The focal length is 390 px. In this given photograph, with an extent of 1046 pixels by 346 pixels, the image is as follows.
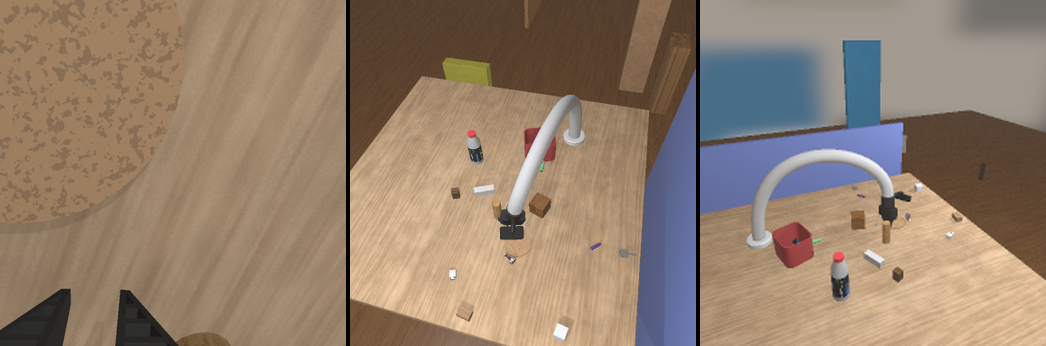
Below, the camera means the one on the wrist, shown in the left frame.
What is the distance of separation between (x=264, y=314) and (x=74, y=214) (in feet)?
0.286

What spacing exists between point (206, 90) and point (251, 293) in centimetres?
8.1

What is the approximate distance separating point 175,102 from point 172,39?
1.7 cm

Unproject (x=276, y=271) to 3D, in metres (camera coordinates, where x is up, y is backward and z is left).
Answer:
(-0.037, -0.148, -0.038)

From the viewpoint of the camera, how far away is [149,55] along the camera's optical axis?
10.2 cm

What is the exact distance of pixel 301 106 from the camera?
4.85 inches

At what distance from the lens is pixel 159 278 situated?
13.7 cm

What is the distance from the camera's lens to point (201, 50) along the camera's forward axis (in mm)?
109

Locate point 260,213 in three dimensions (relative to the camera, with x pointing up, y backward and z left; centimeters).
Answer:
(-1.4, -13.6, -3.0)

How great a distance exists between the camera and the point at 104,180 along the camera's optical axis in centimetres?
11.2

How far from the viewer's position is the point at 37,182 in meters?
0.108

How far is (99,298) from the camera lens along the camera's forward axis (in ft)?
0.440

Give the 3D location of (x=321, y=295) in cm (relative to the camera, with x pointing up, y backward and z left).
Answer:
(-4.8, -15.9, -5.8)

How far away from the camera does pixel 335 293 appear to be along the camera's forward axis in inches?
6.31

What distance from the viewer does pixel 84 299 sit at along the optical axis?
0.133 meters
